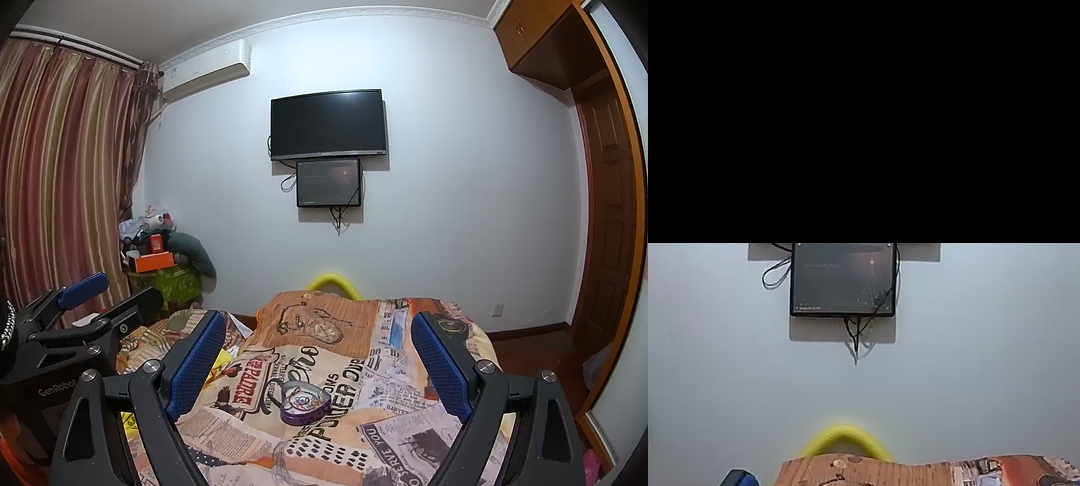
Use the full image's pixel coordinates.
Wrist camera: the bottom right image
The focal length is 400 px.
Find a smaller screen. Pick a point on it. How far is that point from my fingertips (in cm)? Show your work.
Where the fingertips would meet: at (918, 467), depth ≈ 13.1 cm
Smaller screen: at (844, 277), depth ≈ 144.3 cm
Ahead = object depth − fingertip depth = 144.3 − 13.1 = 131.2 cm
Right of the fingertips ≈ -27.8 cm
Down from the fingertips ≈ -35.1 cm
Straight-line distance = √(ahead² + right² + down²) = √(131.2² + (-27.8)² + (-35.1)²) = 138.6 cm
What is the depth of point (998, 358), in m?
1.647
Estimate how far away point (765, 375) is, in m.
1.512
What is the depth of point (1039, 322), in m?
1.657
